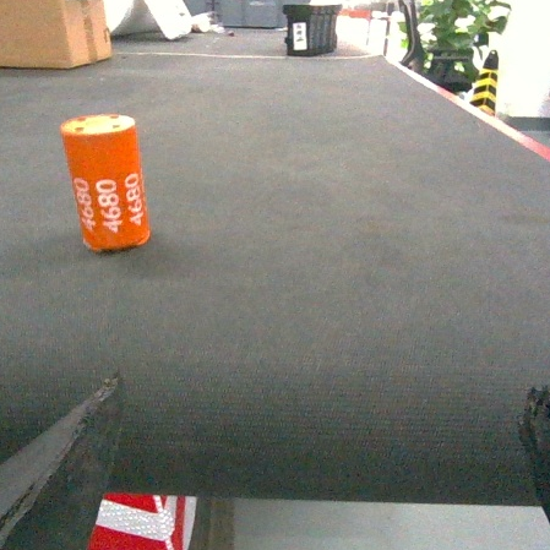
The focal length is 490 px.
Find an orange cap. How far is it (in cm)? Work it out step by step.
Location: (108, 183)
Endpoints: (96, 116), (118, 249)
Size in pixels = sqrt((118 - 96)**2 + (249 - 116)**2) = 135 px
True size ~ 8.4 cm
Distance from the camera = focal length * true size / size in pixels = 490 * 8.4 / 135 = 30.5 cm
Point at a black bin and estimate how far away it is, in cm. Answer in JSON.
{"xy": [311, 27], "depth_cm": 137.0}
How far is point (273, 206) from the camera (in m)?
0.407
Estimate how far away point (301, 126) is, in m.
0.669
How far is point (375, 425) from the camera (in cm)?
23.2
